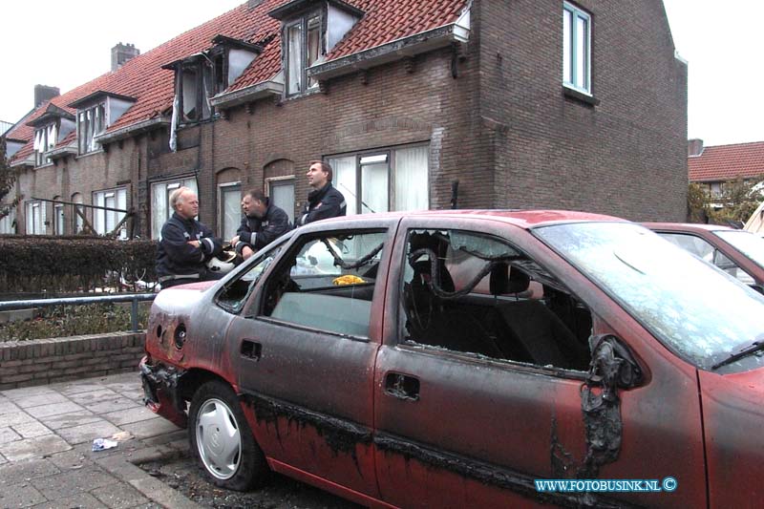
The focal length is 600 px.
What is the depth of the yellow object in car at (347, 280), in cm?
367.0
